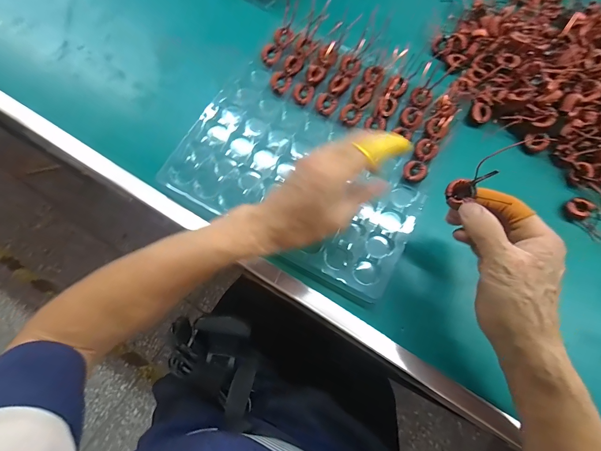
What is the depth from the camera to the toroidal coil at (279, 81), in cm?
40.0
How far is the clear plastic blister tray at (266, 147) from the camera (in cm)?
37.6
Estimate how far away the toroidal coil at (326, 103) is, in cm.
39.2
